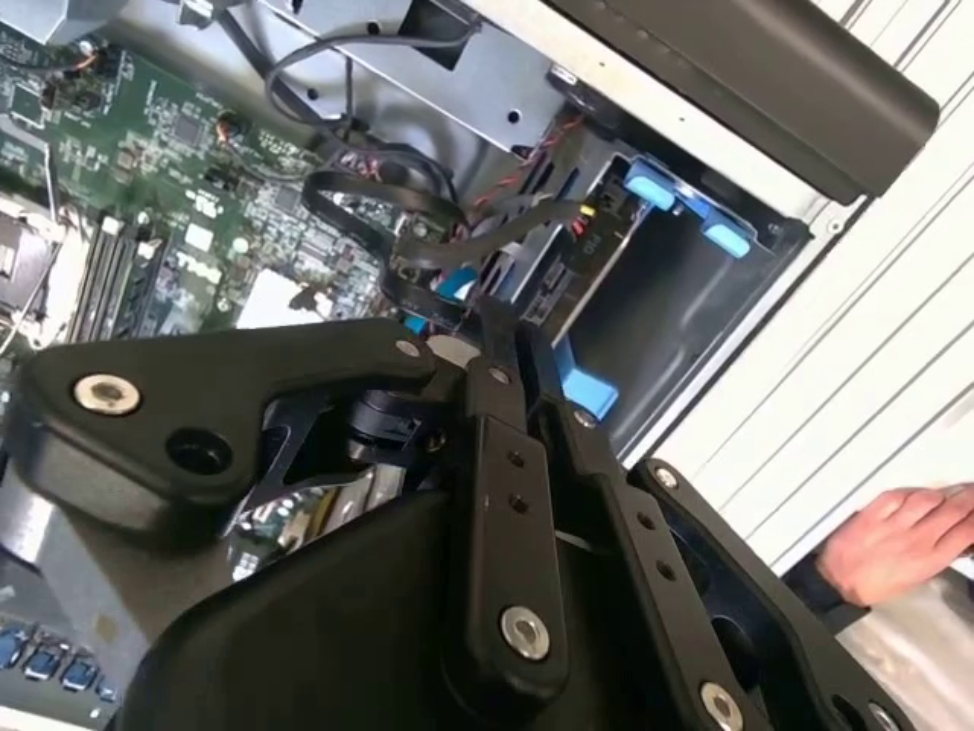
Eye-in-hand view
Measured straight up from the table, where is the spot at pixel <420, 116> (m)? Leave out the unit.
0.000
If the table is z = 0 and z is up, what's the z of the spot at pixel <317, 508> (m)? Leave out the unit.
0.025
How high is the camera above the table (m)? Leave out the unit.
0.346
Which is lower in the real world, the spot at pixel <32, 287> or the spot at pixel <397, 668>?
spot at pixel <32, 287>
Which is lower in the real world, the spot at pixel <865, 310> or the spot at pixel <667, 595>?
spot at pixel <865, 310>
